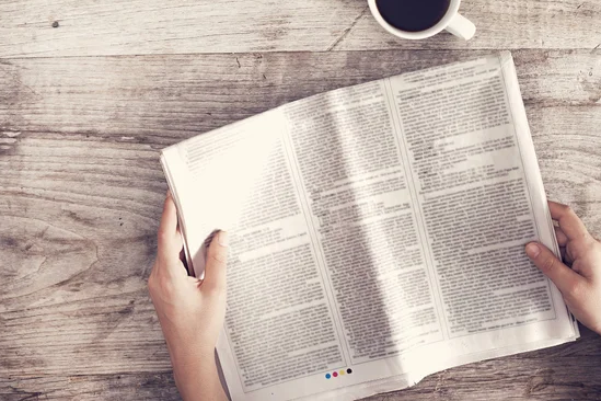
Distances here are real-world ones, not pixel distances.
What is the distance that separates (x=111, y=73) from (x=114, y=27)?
57 mm

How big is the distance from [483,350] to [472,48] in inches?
14.9

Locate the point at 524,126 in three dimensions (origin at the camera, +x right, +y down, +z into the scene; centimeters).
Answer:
(27, -9, 62)

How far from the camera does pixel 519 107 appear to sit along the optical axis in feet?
2.04

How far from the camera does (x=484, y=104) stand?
2.05 ft

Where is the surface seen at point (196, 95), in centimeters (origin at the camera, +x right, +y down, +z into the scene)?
(-13, -13, 66)

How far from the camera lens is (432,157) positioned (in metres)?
0.64

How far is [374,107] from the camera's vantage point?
2.07 ft

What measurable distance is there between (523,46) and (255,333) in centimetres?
49

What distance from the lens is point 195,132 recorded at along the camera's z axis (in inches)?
26.0

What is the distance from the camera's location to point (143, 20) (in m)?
0.65

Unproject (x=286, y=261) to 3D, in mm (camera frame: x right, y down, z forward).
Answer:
(-18, 77, 650)

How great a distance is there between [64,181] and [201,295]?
240mm

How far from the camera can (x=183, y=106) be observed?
658mm

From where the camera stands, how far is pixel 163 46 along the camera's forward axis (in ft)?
2.15

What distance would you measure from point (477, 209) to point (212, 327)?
36 cm

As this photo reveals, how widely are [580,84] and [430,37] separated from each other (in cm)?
20

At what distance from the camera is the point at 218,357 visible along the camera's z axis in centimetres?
66
